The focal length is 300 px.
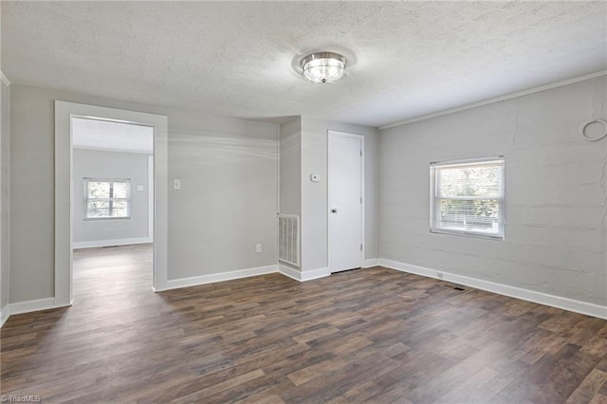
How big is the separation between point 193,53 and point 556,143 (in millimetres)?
3731

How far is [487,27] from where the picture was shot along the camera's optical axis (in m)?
2.12

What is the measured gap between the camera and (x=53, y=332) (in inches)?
107

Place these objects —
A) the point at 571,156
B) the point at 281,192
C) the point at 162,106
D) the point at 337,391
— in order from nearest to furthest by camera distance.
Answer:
the point at 337,391
the point at 571,156
the point at 162,106
the point at 281,192

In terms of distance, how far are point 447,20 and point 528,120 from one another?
7.06 ft

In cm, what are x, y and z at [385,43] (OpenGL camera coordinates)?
(63, 121, -232)

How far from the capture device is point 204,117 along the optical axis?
14.0 ft

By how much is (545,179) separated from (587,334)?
1.57 m

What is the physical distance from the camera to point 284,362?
7.25ft

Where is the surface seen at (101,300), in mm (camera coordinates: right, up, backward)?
(-2383, -1155, -3576)

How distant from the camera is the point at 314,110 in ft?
13.6

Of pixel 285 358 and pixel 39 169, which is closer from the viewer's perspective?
pixel 285 358

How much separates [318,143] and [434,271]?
256 cm

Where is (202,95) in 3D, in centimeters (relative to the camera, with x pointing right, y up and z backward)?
(-116, 122, -348)

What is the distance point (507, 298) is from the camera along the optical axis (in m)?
3.54

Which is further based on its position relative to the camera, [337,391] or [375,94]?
[375,94]

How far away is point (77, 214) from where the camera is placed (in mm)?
7344

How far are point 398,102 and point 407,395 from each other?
3.20 m

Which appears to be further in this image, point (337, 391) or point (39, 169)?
point (39, 169)

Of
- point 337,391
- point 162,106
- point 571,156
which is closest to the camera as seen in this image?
point 337,391

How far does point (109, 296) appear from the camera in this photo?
12.2 feet

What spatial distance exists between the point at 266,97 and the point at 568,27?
2702 millimetres

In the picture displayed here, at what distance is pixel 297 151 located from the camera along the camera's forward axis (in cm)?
450
